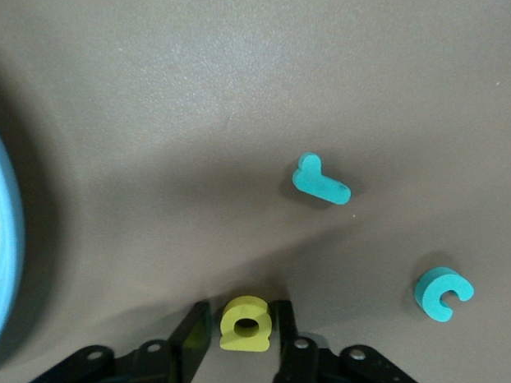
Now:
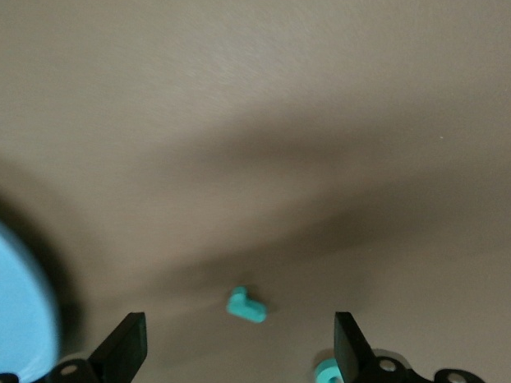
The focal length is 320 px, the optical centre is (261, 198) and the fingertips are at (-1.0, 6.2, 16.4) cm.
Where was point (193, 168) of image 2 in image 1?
out of view
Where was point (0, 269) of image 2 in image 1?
out of view
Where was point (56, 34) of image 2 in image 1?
out of view
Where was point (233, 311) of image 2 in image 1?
[306, 185]
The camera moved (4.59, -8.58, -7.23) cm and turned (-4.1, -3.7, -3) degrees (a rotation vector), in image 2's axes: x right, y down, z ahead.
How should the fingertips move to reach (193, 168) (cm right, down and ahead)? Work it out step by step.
Match in image 1: out of view, so can't triangulate
Estimated depth ≈ 18.8 cm
Right of the camera = (x − centre x) × depth / focal length = (193 − 261) × 18.8 / 320 = -4.0 cm
Down from the camera = (y − centre y) × depth / focal length = (168 − 198) × 18.8 / 320 = -1.8 cm
From the fingertips = (right, down, depth) − fingertips = (-4.0, -1.8, 18.8) − (-1.0, 6.2, 16.4) = (-3.0, -8.0, 2.4) cm
Between the fingers? no
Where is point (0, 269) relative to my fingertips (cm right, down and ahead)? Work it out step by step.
Match in image 1: out of view, so can't triangulate
Estimated depth ≈ 20.3 cm
Right of the camera ≈ -16.8 cm
Down from the camera ≈ 4.6 cm
From the fingertips = (right, down, depth) − fingertips = (-16.8, 4.6, 20.3) − (-1.0, 6.2, 16.4) = (-15.8, -1.6, 3.9) cm
Between the fingers? no
